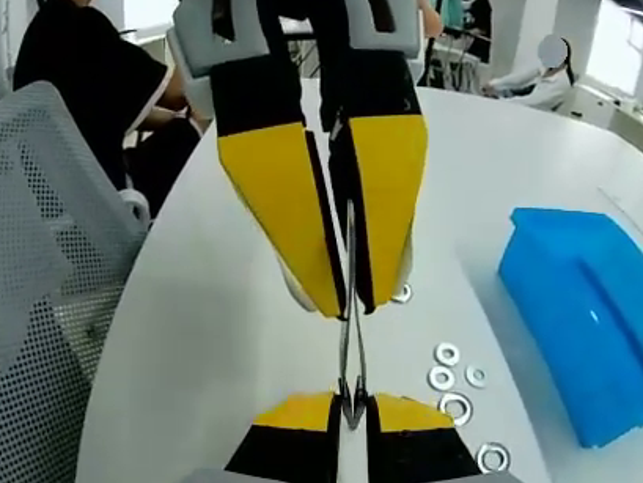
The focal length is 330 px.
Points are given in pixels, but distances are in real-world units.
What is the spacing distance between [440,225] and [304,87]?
1.556 ft

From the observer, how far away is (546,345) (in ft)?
0.533

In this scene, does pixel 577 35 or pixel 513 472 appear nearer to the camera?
pixel 513 472

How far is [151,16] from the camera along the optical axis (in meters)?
3.378

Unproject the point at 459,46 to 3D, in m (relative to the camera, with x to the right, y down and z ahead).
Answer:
(0.979, -1.453, 1.989)

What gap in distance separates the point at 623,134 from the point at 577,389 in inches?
129.49

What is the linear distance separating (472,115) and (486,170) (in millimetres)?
261

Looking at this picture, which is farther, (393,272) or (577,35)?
(577,35)

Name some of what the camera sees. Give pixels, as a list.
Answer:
- small silver ring washers (455, 406)
- thin metal tweezers (352, 331)

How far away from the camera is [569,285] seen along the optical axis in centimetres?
14.5

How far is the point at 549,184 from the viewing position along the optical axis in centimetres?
35.5

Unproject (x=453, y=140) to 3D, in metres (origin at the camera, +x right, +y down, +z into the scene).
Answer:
(0.187, -0.146, 0.435)

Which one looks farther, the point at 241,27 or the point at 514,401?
the point at 514,401

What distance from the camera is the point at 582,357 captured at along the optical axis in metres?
0.128

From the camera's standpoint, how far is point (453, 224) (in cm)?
27.2

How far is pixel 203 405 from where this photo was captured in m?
0.144

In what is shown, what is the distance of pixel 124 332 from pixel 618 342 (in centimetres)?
34.0

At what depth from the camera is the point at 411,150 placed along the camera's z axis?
7.6 centimetres
